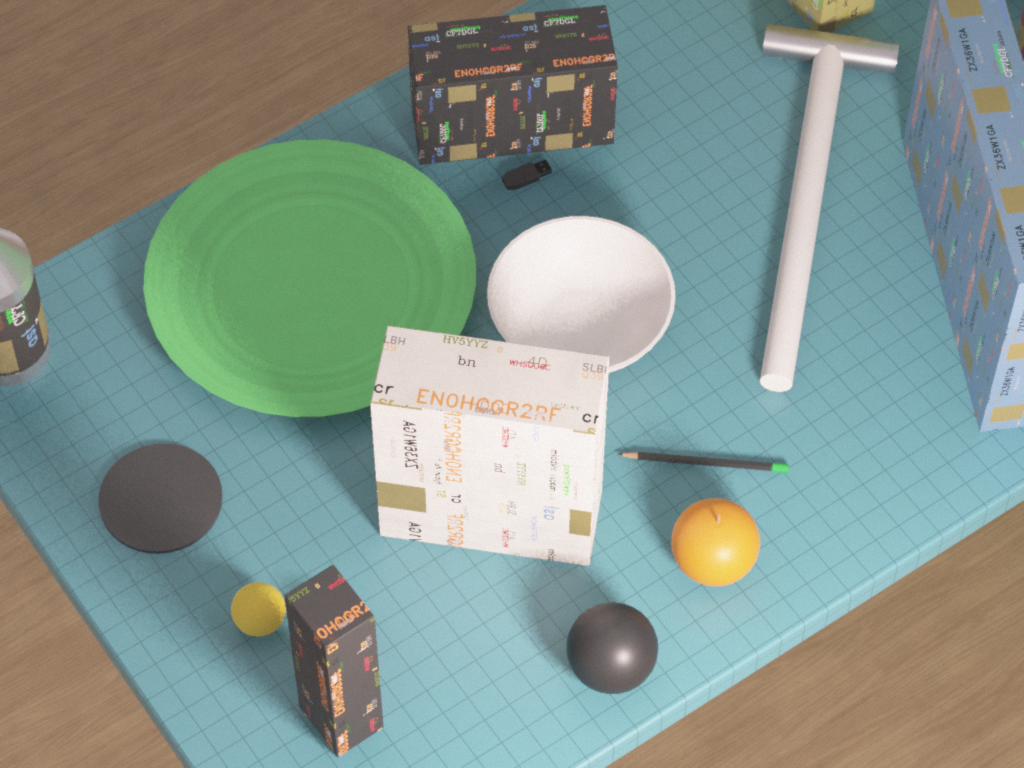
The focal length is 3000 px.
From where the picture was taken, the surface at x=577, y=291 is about 2.37m away.
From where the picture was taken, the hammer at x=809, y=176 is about 2.40m away.
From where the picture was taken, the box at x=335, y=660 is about 2.04m away.
